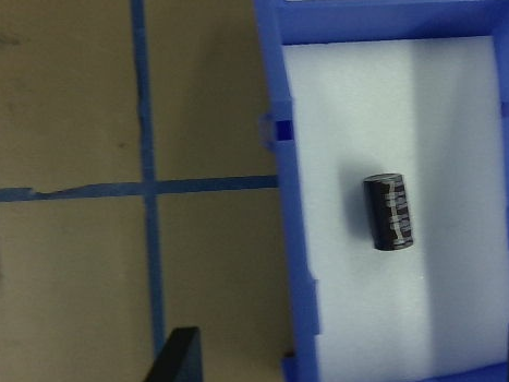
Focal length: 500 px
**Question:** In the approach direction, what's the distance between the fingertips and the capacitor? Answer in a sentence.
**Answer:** I'd say 215 mm.

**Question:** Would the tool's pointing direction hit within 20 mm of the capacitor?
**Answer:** No.

